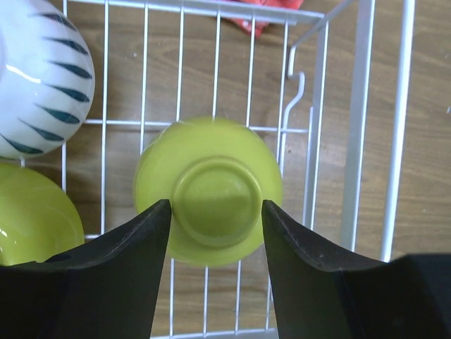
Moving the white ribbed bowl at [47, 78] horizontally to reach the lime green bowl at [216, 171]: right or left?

Right.

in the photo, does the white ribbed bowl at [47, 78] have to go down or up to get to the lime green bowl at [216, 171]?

Down.

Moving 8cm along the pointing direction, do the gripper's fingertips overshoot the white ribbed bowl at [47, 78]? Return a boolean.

True

